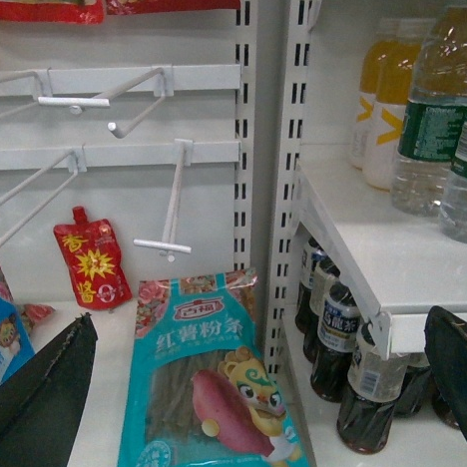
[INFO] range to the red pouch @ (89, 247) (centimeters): 62.7
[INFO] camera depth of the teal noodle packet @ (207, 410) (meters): 0.444
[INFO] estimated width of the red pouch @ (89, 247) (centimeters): 8.5
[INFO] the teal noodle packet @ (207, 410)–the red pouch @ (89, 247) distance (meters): 0.319
